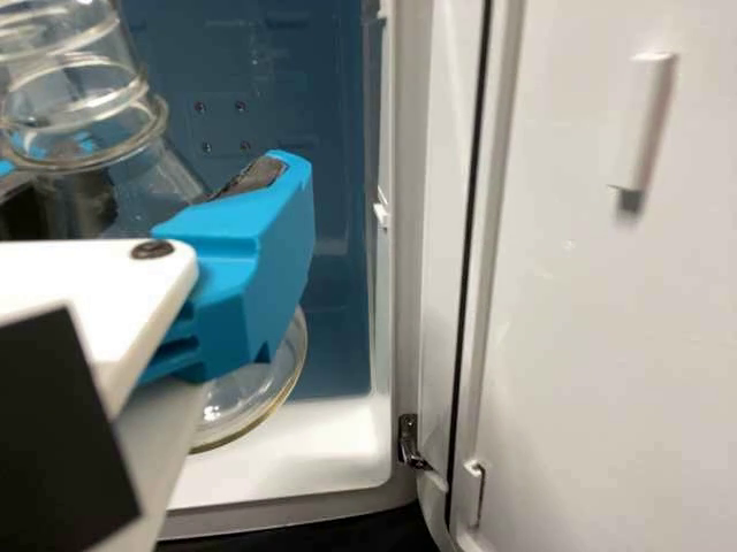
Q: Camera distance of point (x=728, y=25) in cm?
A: 11.3
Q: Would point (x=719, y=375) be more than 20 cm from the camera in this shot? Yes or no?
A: no
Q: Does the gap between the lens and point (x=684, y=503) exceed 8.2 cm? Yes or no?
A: yes
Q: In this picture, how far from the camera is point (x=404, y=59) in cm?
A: 20.0
